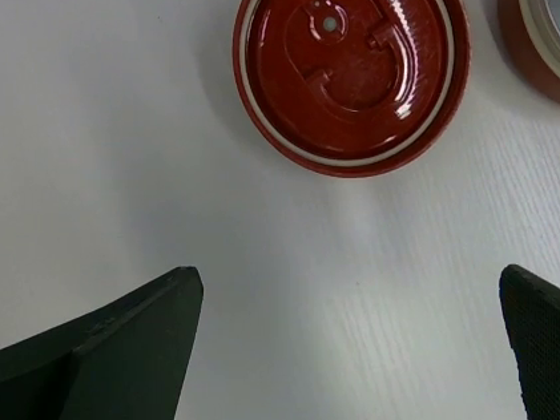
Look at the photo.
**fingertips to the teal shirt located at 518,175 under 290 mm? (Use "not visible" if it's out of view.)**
not visible

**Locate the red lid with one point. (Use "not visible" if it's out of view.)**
351,48

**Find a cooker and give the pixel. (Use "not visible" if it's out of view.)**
not visible

